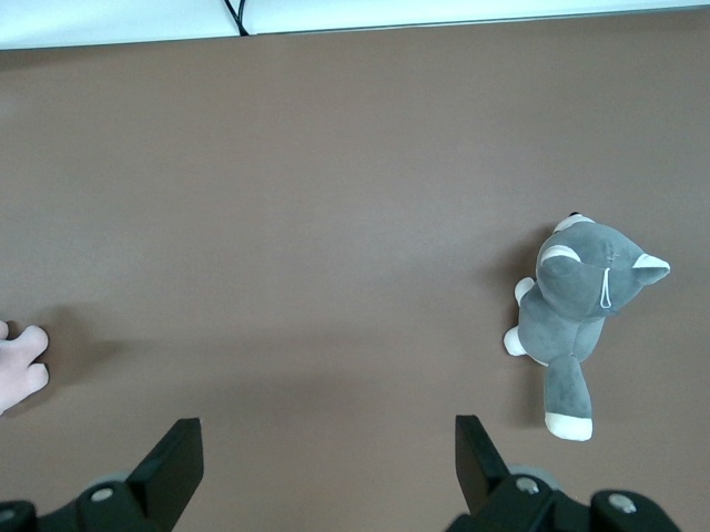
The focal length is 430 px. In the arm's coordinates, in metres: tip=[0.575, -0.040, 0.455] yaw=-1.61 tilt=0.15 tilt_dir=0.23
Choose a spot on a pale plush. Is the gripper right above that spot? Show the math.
Pale plush: at (592, 270)
Going straight down, the gripper lands at: (360, 317)
Offset right in the picture ≈ 0.261 m
Offset up in the picture ≈ 0.060 m
Picture right, in the arm's axes = (cos(yaw), sin(yaw)) = (cos(-1.61), sin(-1.61)) = (-0.039, -0.999)
Picture up, in the arm's axes = (-sin(yaw), cos(yaw)) = (0.999, -0.039)
Move = offset right × picture right + offset up × picture up = 0.261 × (-0.039, -0.999) + 0.060 × (0.999, -0.039) = (0.050, -0.263) m
Target = tip + move = (0.575, -0.040) + (0.050, -0.263) = (0.625, -0.303) m
Distance to move = √(0.050² + (-0.263)²) = 0.268 m
Lined up (within 0.02 m)? 0.268 ≥ 0.02, so no
